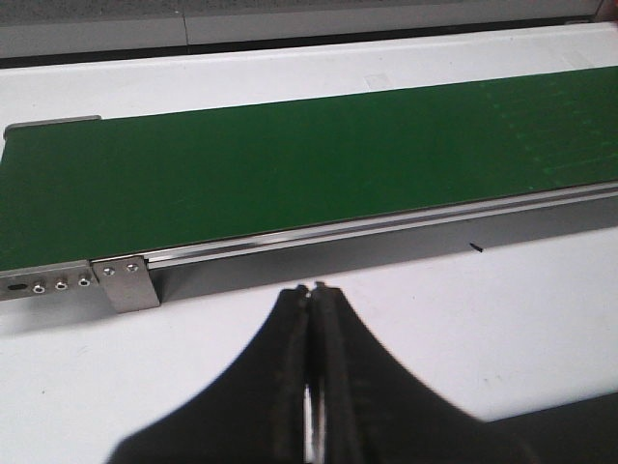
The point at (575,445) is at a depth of 330mm.
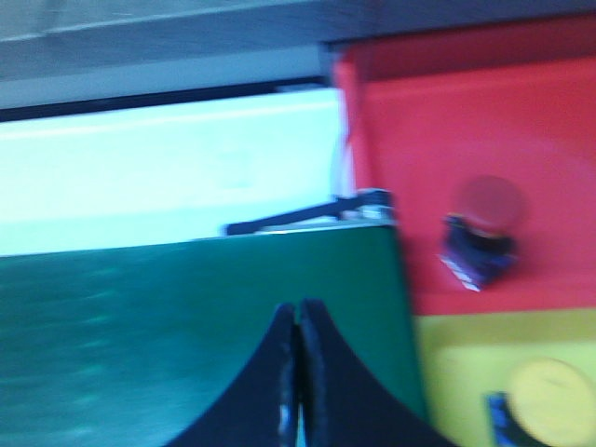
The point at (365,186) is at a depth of 333mm.
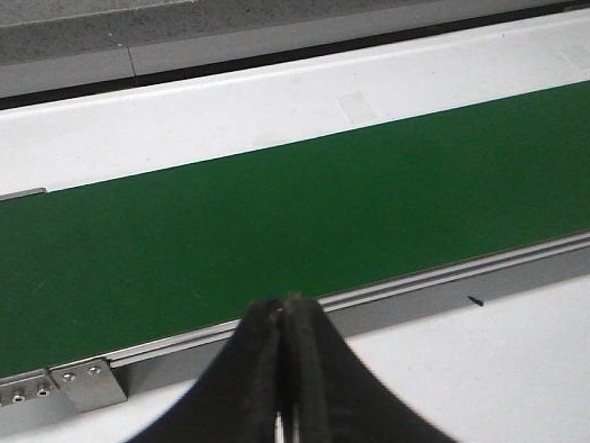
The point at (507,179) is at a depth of 439mm.
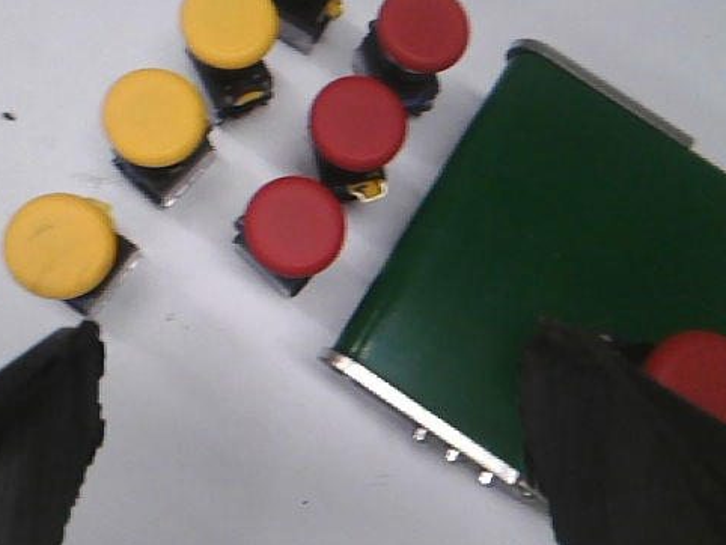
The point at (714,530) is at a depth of 75mm.
